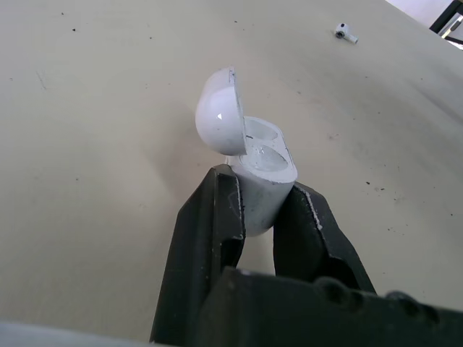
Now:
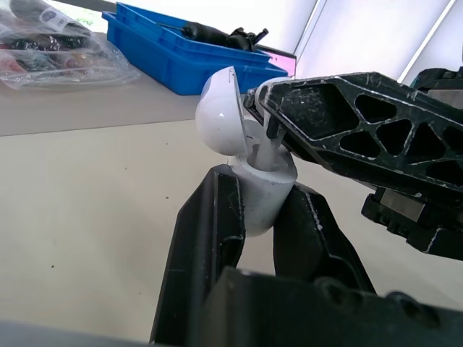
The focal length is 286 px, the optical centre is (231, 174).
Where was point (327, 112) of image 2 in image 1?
moved
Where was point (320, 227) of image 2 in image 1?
on the gripper
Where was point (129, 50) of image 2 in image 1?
out of view
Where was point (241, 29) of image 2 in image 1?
out of view
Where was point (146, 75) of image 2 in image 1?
out of view
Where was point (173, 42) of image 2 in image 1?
out of view
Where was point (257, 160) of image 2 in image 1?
moved
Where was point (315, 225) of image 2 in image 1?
on the gripper
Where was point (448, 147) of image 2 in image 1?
moved
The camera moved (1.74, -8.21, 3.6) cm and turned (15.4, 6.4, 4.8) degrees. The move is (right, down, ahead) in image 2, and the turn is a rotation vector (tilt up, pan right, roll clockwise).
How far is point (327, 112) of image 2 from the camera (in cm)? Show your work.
Match in image 1: it moved, so can't triangulate
Estimated depth ≈ 6.6 cm
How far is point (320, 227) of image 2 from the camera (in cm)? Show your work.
Match in image 1: it moves with the camera, so can't triangulate
Estimated depth ≈ 6.6 cm
